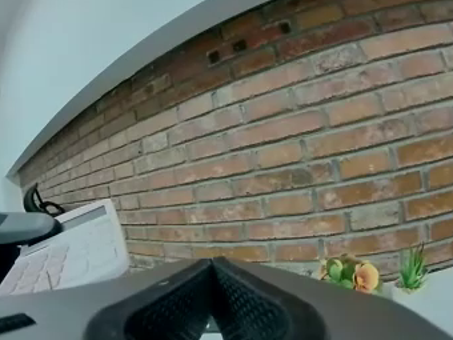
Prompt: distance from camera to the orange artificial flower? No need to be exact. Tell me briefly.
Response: 25 cm.

